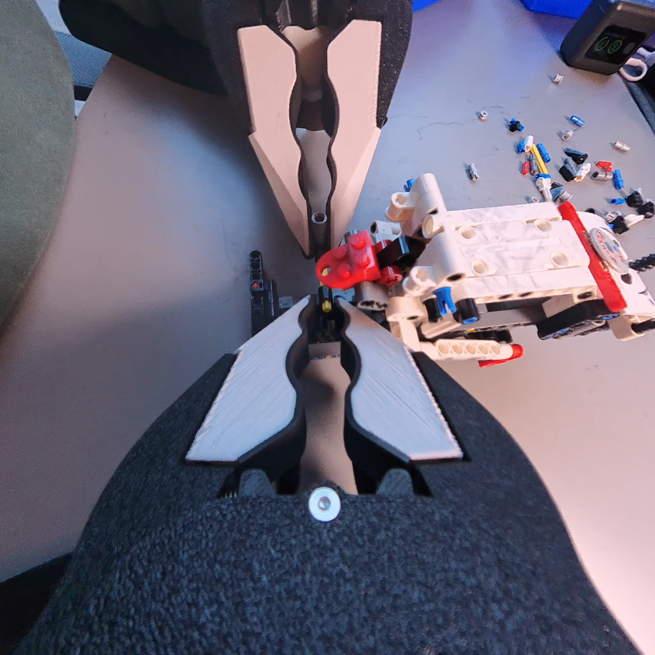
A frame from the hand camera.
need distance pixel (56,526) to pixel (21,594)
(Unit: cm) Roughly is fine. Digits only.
2
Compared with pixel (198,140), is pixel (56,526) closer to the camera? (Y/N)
Y
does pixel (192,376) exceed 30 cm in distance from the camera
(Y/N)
N
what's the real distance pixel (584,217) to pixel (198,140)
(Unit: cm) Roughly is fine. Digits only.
25
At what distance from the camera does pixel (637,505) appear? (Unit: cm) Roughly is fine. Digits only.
16
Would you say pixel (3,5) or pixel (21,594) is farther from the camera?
pixel (3,5)
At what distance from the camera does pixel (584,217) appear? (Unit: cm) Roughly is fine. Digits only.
12
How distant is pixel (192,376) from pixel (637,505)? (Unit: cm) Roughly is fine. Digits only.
27
